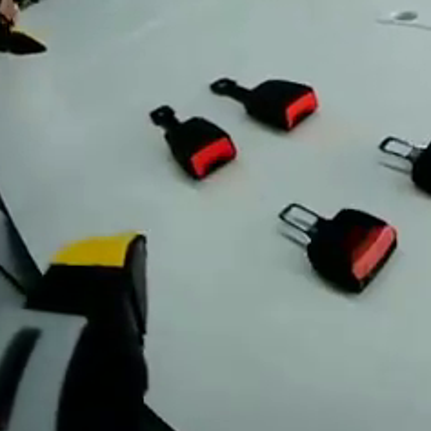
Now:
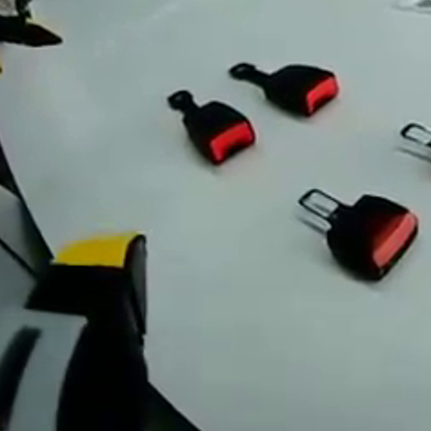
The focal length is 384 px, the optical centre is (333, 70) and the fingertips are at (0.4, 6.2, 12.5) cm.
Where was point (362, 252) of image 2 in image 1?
[341, 265]
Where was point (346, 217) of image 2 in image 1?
[325, 230]
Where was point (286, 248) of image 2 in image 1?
[268, 261]
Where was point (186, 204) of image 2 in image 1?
[169, 219]
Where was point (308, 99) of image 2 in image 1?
[287, 113]
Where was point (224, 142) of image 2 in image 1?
[206, 157]
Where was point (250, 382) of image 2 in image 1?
[235, 393]
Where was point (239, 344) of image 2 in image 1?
[223, 356]
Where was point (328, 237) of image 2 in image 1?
[308, 250]
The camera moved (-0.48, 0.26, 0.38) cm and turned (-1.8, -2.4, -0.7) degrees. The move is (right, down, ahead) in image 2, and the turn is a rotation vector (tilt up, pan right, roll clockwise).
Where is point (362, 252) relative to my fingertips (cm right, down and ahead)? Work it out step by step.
In image 1: (341, 265)
Lens distortion: too large to triangulate
Estimated depth: about 22.3 cm
Right of the camera: about 1.8 cm
Down from the camera: about 11.5 cm
Offset = (right, down, depth) - fingertips = (1.8, 11.5, 22.3) - (0.4, 6.2, 12.5) = (1.4, 5.3, 9.8) cm
Would closing now pinch that exact spot? no
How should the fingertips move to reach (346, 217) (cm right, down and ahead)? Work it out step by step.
In image 1: (325, 230)
Lens distortion: too large to triangulate
Estimated depth: about 24.8 cm
Right of the camera: about 0.9 cm
Down from the camera: about 10.0 cm
Offset = (right, down, depth) - fingertips = (0.9, 10.0, 24.8) - (0.4, 6.2, 12.5) = (0.5, 3.8, 12.3) cm
Would closing now pinch that exact spot? no
